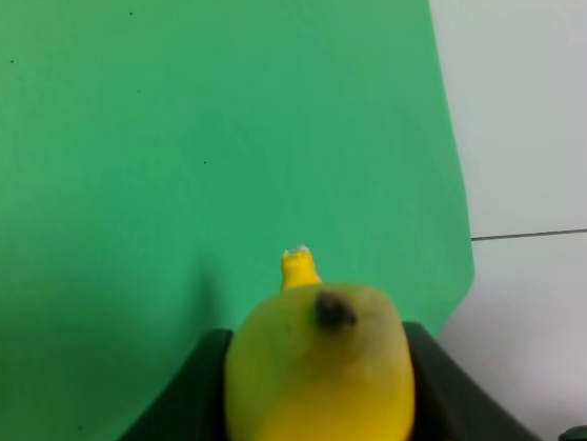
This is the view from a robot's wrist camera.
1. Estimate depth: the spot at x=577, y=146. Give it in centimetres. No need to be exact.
49
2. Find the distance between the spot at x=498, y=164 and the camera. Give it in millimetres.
509
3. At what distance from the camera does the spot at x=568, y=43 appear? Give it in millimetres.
465
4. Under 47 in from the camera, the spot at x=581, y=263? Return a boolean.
true
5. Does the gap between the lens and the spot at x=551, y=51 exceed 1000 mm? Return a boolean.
false
